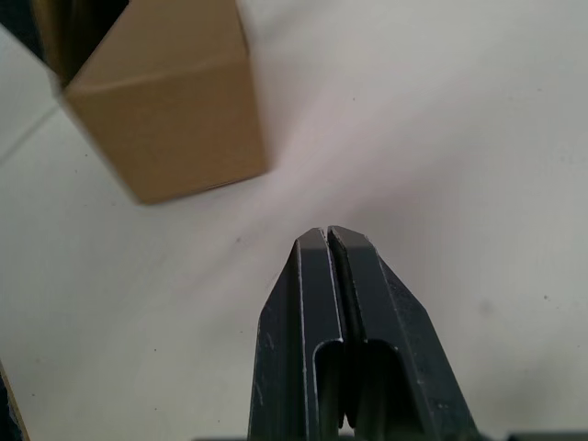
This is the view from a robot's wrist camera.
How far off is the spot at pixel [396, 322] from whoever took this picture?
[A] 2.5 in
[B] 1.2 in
A

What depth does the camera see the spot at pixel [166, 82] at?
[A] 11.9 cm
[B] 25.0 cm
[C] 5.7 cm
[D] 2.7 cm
A

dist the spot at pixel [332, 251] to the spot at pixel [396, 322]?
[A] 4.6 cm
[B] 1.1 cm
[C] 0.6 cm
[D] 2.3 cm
D

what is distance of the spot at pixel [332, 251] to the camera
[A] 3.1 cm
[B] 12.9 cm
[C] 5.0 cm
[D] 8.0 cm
D

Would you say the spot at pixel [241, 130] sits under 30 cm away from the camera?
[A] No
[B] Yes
B

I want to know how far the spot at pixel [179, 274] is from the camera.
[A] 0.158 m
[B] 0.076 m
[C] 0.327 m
A

